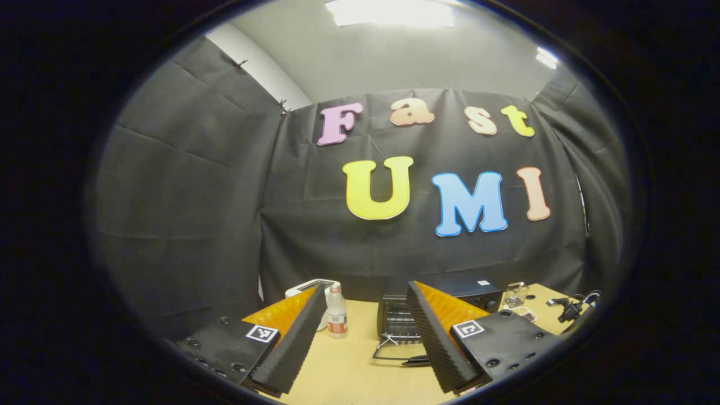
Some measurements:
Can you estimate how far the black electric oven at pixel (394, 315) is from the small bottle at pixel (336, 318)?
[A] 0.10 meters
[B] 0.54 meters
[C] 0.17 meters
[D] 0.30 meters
C
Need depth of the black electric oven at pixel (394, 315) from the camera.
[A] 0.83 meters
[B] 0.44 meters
B
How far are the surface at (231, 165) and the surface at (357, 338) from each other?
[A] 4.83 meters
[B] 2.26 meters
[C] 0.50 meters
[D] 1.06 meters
D
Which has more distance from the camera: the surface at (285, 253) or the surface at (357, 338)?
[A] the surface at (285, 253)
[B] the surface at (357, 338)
A
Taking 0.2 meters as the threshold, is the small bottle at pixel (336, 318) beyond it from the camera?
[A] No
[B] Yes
B
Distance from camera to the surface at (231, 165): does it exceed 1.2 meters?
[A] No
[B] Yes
A
